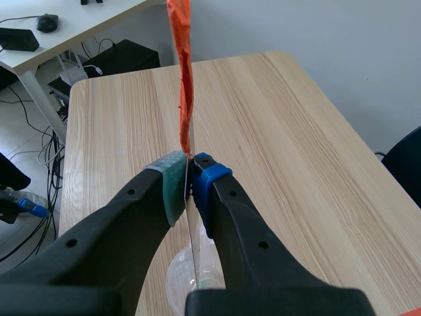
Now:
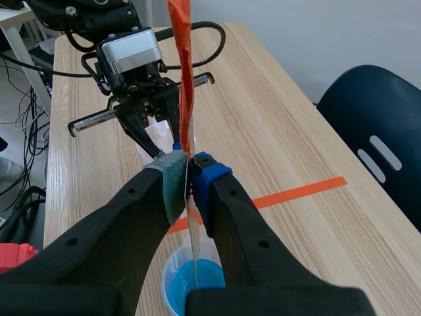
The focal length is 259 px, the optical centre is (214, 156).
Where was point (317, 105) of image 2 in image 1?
[384, 155]
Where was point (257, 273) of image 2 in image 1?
on the gripper
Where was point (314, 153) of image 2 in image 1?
[404, 256]
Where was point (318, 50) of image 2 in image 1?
[377, 77]
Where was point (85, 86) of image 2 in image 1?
[102, 153]
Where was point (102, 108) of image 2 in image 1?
[122, 187]
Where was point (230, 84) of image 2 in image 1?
[279, 144]
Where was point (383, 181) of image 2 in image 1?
out of view
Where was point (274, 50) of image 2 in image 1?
[320, 75]
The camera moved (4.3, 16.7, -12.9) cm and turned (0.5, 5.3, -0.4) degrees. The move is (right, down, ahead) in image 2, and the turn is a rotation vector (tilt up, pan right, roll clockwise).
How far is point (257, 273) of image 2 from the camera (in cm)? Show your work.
In image 1: it moves with the camera, so can't triangulate
Depth by eye ≈ 5.8 cm
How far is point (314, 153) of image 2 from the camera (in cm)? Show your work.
In image 1: (404, 256)
Lens distortion: small
Without the rotation = (404, 256) rotated by (-0.5, -5.3, 0.4) degrees = (369, 254)
Shift in y = 254 - 153 = 101 px
Pixels from centre = 254 - 156 = 98 px
Depth = (focal length * move down - pixels from centre * move ahead) / shift = (259 * 16.7 - 98 * (-12.9)) / 101 = (4325.3 - (-1264.2)) / 101 = 5589.5 / 101 = 55.3 cm
